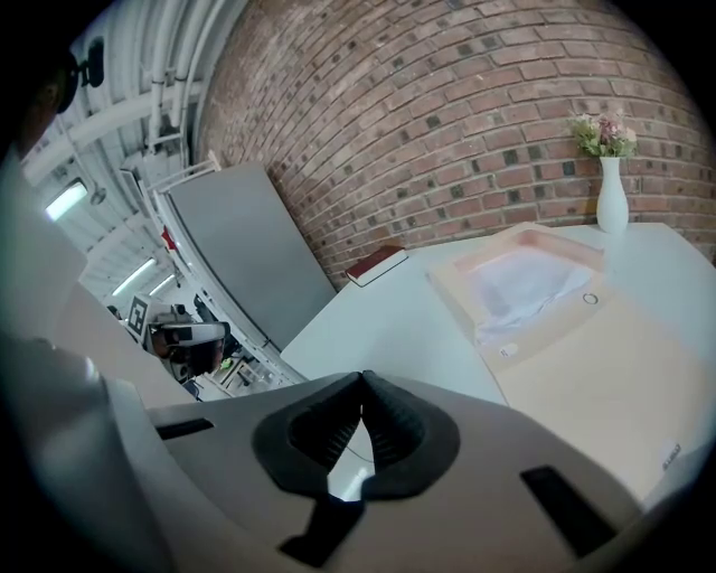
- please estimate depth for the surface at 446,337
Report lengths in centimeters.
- Roughly 30.4cm.
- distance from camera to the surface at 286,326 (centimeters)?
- Roughly 89.6cm.
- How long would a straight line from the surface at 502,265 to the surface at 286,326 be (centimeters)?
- Roughly 99.1cm.
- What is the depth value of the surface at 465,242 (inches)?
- Roughly 22.7in.
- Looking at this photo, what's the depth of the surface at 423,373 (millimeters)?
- Roughly 270mm.
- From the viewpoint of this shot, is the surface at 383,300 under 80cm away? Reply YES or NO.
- YES.
